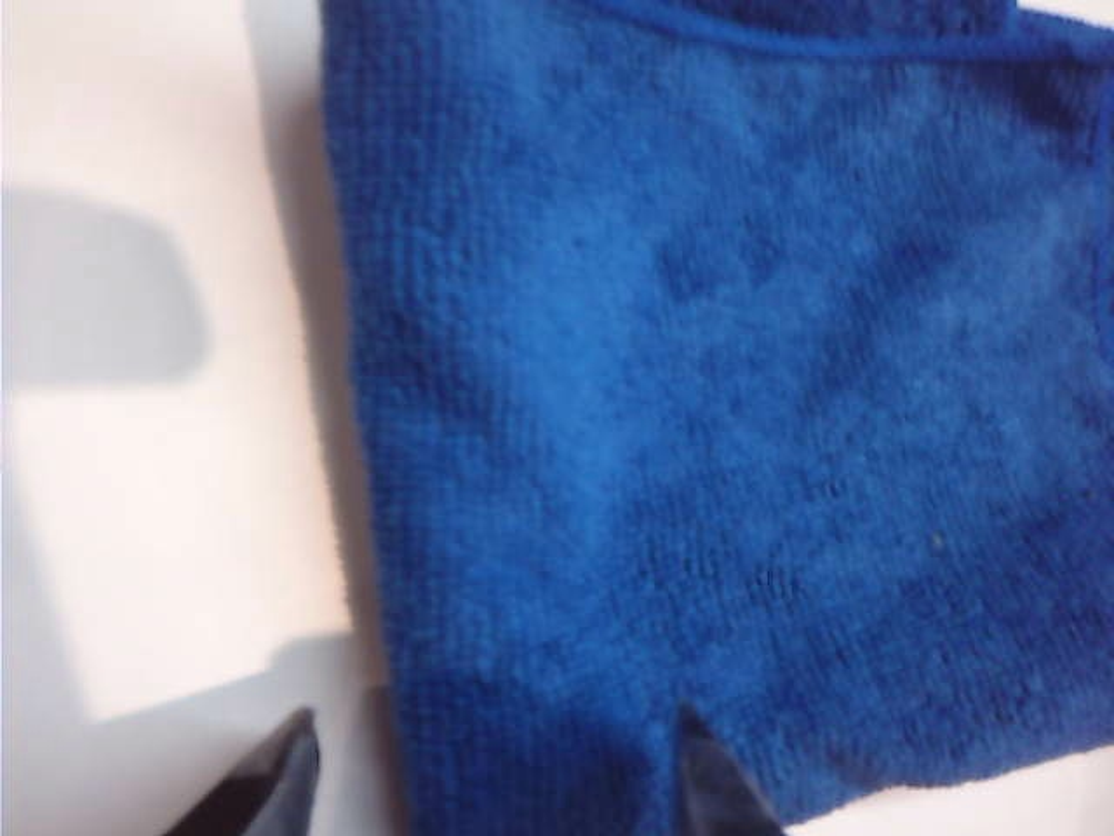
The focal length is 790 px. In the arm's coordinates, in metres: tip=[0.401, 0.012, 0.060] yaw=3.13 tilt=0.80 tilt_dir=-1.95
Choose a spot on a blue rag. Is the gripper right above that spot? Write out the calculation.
Blue rag: pixel (733, 286)
Where the gripper would land: (476, 725)
Error right in the image: about 0.041 m
Error up in the image: about 0.068 m
Image right, in the arm's axes = (cos(yaw), sin(yaw)) = (cos(3.13), sin(3.13)) = (-1.000, 0.012)
Image up, in the arm's axes = (-sin(yaw), cos(yaw)) = (-0.012, -1.000)
Move = error right * image right + error up * image up = 0.041 * (-1.000, 0.012) + 0.068 * (-0.012, -1.000) = (-0.042, -0.068) m
Goal = tip + move = (0.401, 0.012) + (-0.042, -0.068) = (0.359, -0.056) m
Distance to move = sqrt((-0.042)^2 + (-0.068)^2) = 0.080 m
Lined up (within 0.02 m)? 0.080 >= 0.02, so no
